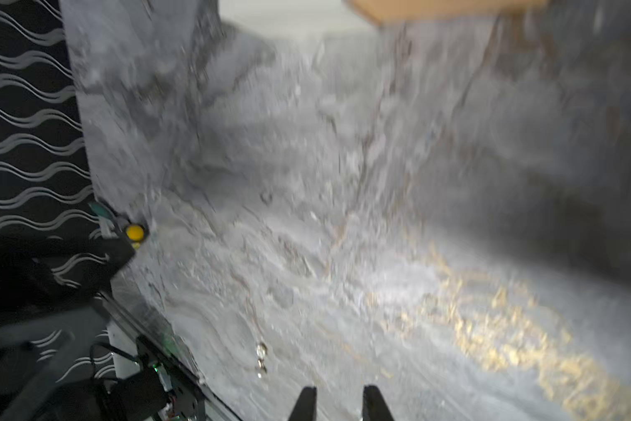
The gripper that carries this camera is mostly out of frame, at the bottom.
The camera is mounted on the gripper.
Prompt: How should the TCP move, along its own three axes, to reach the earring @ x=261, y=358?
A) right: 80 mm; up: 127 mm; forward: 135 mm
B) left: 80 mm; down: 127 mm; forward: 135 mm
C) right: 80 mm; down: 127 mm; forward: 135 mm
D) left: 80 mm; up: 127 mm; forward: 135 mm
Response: B

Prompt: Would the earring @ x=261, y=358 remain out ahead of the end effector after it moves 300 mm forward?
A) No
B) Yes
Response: A

